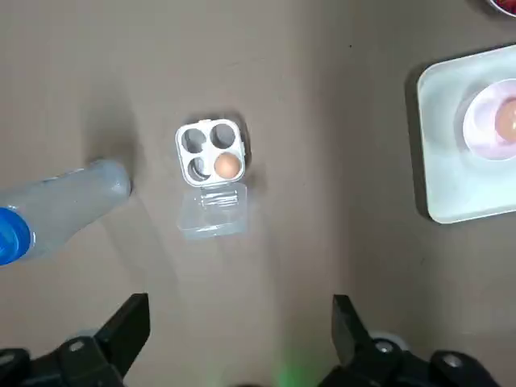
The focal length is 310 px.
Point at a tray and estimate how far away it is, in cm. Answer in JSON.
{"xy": [468, 187], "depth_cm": 53.0}
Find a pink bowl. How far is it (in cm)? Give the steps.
Pixel: (482, 139)
Opposite edges: (489, 86), (489, 159)
Apparent size = 159 - 86 = 73 px
Real size ≈ 10.9 cm
Depth = focal length · real size / apparent size = 310 · 10.9 / 73 = 46.3 cm
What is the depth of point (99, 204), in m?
0.458
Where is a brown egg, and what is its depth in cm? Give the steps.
Pixel: (226, 163)
Opposite edges: (221, 177), (232, 154)
Apparent size = √((232 - 221)² + (177 - 154)²) = 25 px
Real size ≈ 3.9 cm
Depth = focal length · real size / apparent size = 310 · 3.9 / 25 = 48.4 cm
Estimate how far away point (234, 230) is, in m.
0.445
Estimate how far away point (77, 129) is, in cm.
52.9
